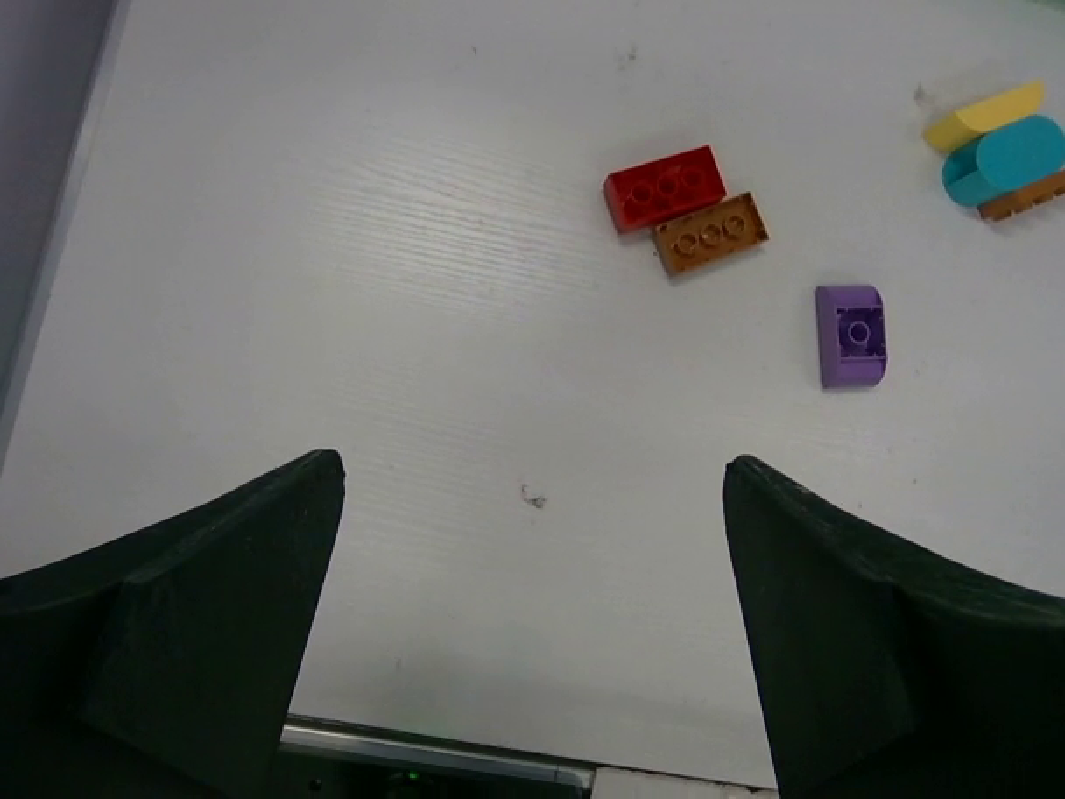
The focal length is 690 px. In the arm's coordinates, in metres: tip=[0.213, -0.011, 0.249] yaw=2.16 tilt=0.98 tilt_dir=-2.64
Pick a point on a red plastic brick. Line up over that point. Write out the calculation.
Red plastic brick: at (662, 190)
Going straight down, the gripper lands at: (488, 456)
Gap right in the picture ~ 0.097 m
Gap up in the picture ~ 0.153 m
Picture right, in the arm's axes = (cos(yaw), sin(yaw)) = (cos(2.16), sin(2.16)) = (-0.556, 0.831)
Picture up, in the arm's axes = (-sin(yaw), cos(yaw)) = (-0.831, -0.556)
Move = gap right * picture right + gap up * picture up = 0.097 * (-0.556, 0.831) + 0.153 * (-0.831, -0.556) = (-0.181, -0.004) m
New position = tip + move = (0.213, -0.011) + (-0.181, -0.004) = (0.032, -0.015) m
Length of the move = sqrt((-0.181)**2 + (-0.004)**2) = 0.181 m
Lined up to begin with (within 0.02 m)? 0.181 >= 0.02, so no
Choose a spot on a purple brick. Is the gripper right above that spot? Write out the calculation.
Purple brick: at (850, 309)
Going straight down, the gripper lands at: (488, 456)
Gap right in the picture ~ 0.207 m
Gap up in the picture ~ 0.087 m
Picture right, in the arm's axes = (cos(yaw), sin(yaw)) = (cos(2.16), sin(2.16)) = (-0.556, 0.831)
Picture up, in the arm's axes = (-sin(yaw), cos(yaw)) = (-0.831, -0.556)
Move = gap right * picture right + gap up * picture up = 0.207 * (-0.556, 0.831) + 0.087 * (-0.831, -0.556) = (-0.187, 0.124) m
New position = tip + move = (0.213, -0.011) + (-0.187, 0.124) = (0.026, 0.113) m
Length of the move = sqrt((-0.187)**2 + 0.124**2) = 0.224 m
Lined up (within 0.02 m)? 0.224 >= 0.02, so no
